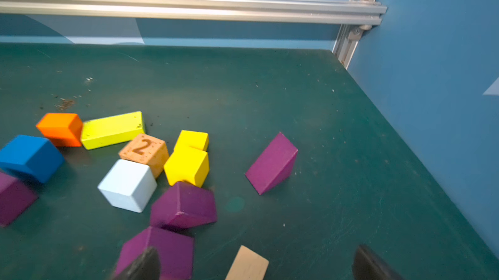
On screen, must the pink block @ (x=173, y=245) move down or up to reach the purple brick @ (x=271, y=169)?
up
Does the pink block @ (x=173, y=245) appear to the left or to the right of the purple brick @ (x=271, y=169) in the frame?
left
